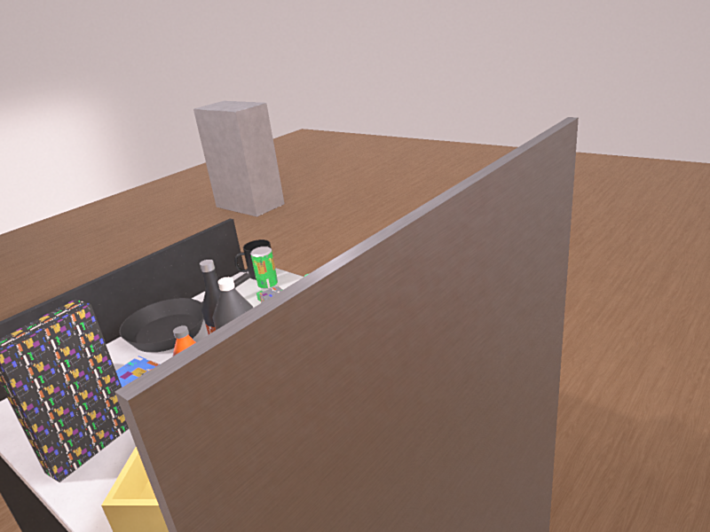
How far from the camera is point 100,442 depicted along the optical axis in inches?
46.35

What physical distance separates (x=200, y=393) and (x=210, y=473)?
0.086 meters

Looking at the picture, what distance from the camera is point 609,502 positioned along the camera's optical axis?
1849 millimetres

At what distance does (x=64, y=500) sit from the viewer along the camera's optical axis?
106.9cm

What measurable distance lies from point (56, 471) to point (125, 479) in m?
0.200

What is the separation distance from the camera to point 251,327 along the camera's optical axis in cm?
51.3

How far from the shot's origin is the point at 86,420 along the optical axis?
114.0 centimetres

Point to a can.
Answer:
(264, 268)

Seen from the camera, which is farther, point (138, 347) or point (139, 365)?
point (138, 347)

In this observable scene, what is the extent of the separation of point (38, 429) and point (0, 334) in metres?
0.521

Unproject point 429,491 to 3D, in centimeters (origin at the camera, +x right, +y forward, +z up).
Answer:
(12.1, 89.5, -36.6)

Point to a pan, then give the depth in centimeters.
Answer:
[164, 322], 163.3 centimeters

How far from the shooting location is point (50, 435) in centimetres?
107.8

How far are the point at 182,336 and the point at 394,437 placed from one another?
1.984ft

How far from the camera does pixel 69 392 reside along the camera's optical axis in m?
1.098

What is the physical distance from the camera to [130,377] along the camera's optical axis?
1.347 meters

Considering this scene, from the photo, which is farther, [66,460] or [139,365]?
[139,365]

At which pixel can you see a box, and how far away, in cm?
(62, 387), 108.4 cm

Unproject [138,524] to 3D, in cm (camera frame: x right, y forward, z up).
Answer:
(-37.8, 96.7, -45.3)

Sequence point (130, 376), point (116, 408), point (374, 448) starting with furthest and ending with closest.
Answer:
point (130, 376) > point (116, 408) > point (374, 448)
